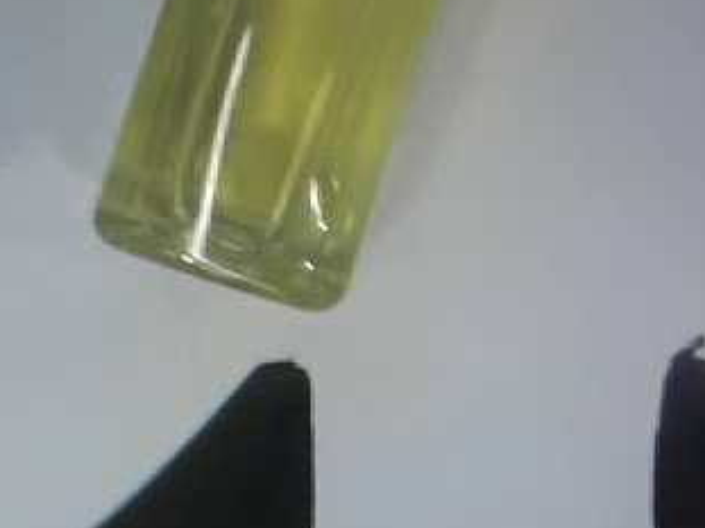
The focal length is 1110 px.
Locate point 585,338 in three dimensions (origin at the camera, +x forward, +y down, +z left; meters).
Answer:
(0.308, 0.021, -0.065)

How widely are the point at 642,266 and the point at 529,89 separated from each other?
5.8 centimetres

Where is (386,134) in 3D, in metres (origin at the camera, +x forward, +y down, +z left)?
(0.253, -0.029, -0.008)

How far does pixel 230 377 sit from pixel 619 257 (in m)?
0.111

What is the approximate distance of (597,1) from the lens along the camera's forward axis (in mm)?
291

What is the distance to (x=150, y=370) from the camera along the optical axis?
312mm

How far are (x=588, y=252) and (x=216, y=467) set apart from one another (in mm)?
220

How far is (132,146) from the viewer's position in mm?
252

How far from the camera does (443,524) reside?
0.318m

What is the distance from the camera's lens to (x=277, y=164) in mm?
248

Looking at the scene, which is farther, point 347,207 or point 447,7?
point 447,7

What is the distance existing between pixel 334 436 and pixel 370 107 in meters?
0.106

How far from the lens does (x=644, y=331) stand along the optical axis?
0.307 metres

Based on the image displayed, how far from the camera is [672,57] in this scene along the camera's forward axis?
11.54 inches

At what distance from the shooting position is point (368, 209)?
0.256 meters

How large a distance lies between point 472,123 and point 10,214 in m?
0.124

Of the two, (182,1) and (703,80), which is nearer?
(182,1)

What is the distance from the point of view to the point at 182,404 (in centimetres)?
31.4

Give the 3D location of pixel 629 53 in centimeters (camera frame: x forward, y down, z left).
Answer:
(29.3, -5.7, -7.5)

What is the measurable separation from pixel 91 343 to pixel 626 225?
0.485ft

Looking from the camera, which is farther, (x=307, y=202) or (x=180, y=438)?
(x=180, y=438)
